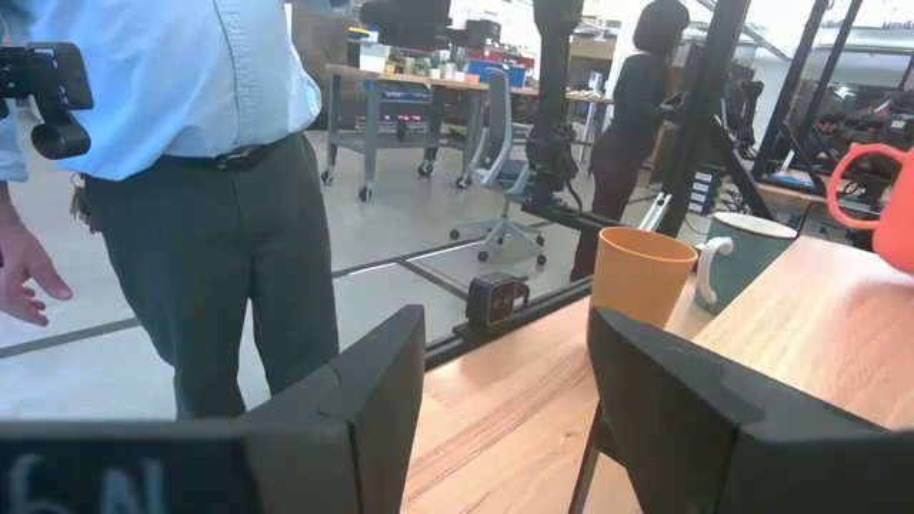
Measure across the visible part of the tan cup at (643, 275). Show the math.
Real size ≈ 7.5 cm
Opposite edges: (597, 261), (683, 288)
Size in pixels = √((683 − 597)² + (288 − 261)²) = 90 px
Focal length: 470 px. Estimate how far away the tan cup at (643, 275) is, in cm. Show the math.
Distance = focal length × real size / size in pixels = 470 × 7.5 / 90 = 39.2 cm
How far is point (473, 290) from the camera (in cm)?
45.4
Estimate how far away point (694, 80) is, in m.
0.670
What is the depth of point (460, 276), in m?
2.615
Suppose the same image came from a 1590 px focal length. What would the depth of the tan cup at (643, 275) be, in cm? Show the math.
Distance = focal length × real size / size in pixels = 1590 × 7.5 / 90 = 132.5 cm
